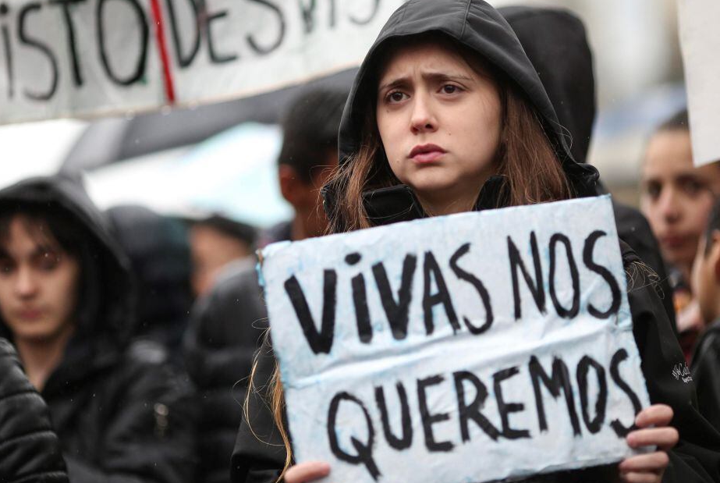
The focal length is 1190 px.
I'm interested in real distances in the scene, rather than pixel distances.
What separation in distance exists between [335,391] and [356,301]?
18cm

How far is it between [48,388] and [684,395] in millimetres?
2488

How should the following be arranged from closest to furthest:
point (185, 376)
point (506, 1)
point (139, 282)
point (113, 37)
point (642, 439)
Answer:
point (642, 439) → point (113, 37) → point (185, 376) → point (139, 282) → point (506, 1)

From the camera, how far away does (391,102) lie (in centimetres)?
271

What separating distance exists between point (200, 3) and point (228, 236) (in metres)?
3.47

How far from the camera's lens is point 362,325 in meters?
2.35

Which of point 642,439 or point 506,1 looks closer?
point 642,439

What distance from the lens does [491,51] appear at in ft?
8.59

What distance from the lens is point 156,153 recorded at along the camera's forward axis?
997cm

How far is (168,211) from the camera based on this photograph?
8429mm

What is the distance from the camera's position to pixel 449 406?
2.33m

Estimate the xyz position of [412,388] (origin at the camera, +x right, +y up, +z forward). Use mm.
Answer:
(102, -287, 2333)

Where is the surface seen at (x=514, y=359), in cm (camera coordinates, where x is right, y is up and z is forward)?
(30, -23, 235)

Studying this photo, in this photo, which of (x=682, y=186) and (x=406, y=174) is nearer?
(x=406, y=174)

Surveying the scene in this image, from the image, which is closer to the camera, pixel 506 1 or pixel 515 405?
pixel 515 405

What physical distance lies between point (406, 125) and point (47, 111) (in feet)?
7.51

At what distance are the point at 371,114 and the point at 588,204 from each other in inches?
26.6

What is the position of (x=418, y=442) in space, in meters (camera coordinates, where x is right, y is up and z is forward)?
(0.11, -0.39, 2.31)

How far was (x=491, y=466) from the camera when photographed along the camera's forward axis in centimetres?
230

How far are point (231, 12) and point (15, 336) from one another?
1431mm

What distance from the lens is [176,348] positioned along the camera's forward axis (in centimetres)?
680

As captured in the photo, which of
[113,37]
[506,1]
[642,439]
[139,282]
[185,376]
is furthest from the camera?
[506,1]

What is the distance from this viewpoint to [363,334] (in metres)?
2.35
